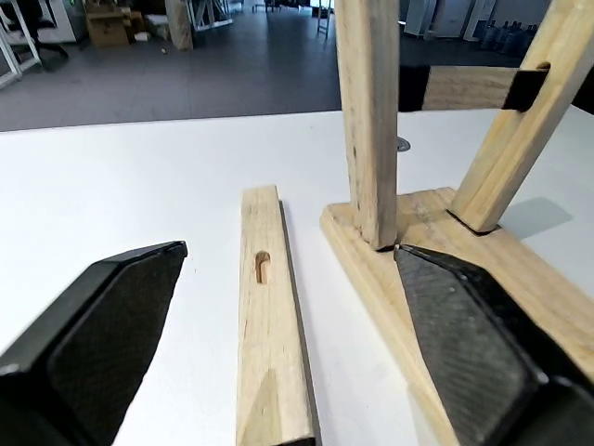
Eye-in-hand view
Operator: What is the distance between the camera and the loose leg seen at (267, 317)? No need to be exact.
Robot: 0.16 metres.
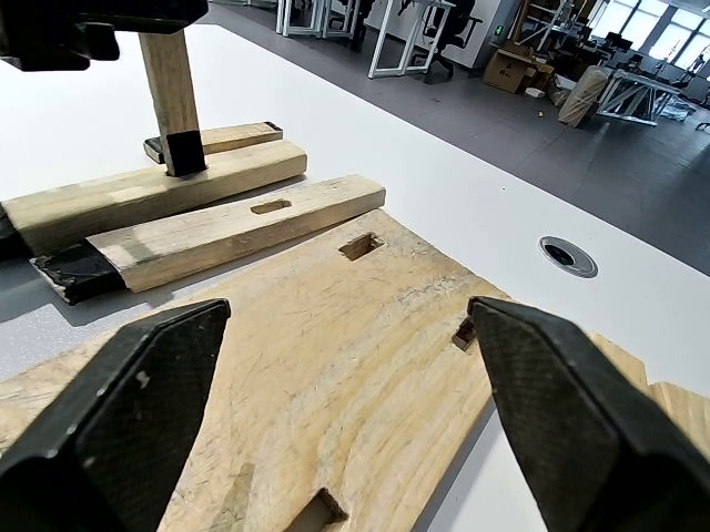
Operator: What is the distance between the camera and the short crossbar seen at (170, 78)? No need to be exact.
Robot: 0.20 metres.
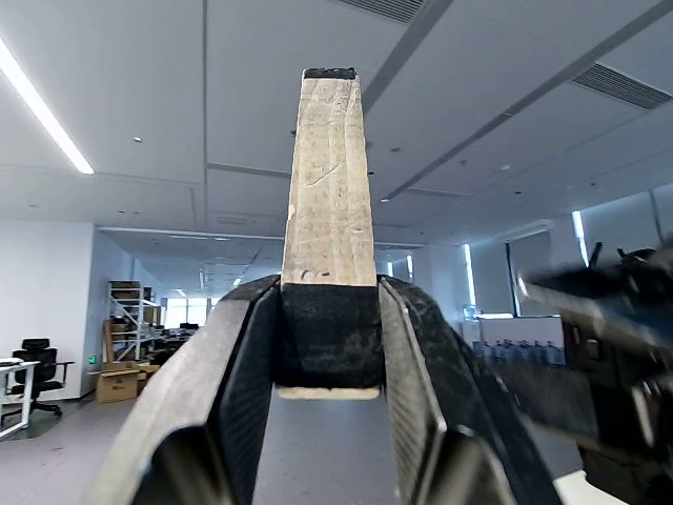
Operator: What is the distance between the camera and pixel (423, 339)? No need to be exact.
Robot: 0.06 metres.
